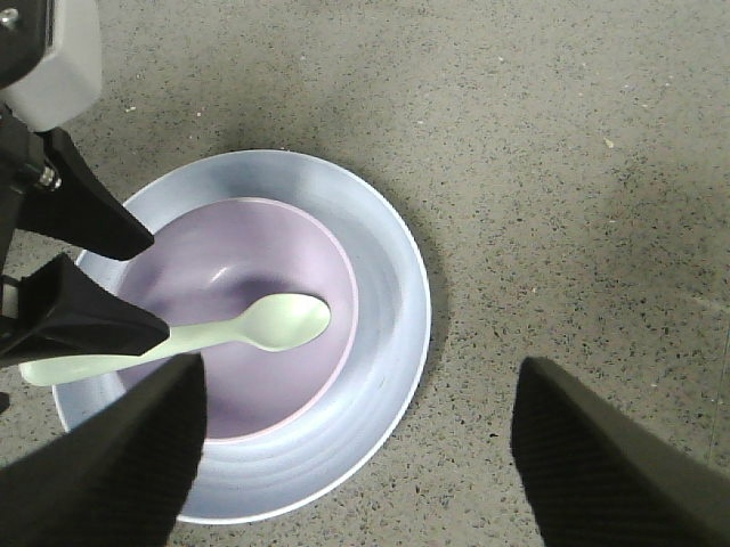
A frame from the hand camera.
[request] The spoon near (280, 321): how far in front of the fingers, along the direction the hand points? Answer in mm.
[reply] Close to 195 mm.
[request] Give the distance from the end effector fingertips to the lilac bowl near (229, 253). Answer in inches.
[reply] I'd put it at 9.7 in.
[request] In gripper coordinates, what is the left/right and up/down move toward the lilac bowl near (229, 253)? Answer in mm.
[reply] You'd move 82 mm left and 56 mm down.
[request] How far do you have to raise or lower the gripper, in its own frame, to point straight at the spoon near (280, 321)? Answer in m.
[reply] Move the gripper 0.087 m down.
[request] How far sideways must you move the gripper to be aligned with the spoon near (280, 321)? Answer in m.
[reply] 0.048 m left, more or less.
